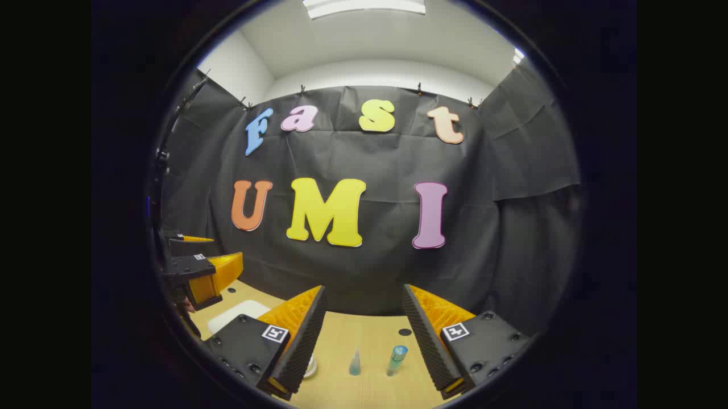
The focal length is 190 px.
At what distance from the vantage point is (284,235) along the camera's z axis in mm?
827

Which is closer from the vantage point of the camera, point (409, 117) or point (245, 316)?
point (245, 316)

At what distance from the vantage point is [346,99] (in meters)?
0.83

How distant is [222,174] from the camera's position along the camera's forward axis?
938mm

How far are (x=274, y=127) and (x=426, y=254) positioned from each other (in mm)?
1124

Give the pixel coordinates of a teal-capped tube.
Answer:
(396, 359)

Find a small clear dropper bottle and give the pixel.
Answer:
(355, 364)

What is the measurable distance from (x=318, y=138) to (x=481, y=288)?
118.2 cm

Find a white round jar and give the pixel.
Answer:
[310,366]

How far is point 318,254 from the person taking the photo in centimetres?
79.8

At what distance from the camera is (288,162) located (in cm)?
84.6

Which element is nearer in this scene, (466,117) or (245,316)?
(245,316)

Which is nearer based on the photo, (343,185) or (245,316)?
(245,316)

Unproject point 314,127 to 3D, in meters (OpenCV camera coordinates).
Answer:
(-0.244, -0.556, 0.835)

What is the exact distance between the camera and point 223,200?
3.019ft

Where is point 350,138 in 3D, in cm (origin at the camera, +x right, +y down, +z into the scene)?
(-5.0, -44.9, 81.1)

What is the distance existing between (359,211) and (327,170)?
0.26 metres

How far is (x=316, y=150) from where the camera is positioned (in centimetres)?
82.3

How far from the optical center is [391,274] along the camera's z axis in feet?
2.52

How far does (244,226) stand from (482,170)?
1305 mm

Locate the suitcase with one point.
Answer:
(236, 313)
